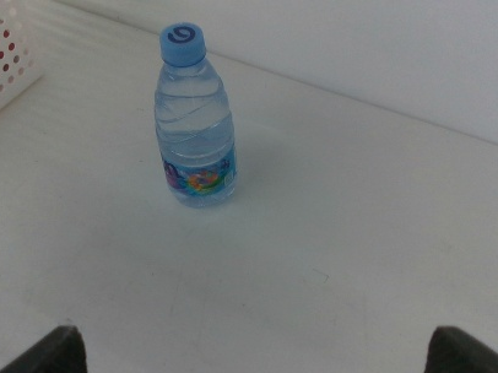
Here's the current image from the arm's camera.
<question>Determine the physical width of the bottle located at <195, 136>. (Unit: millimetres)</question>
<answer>Around 58 mm across.</answer>
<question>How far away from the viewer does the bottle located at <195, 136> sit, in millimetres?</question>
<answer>About 435 mm.</answer>
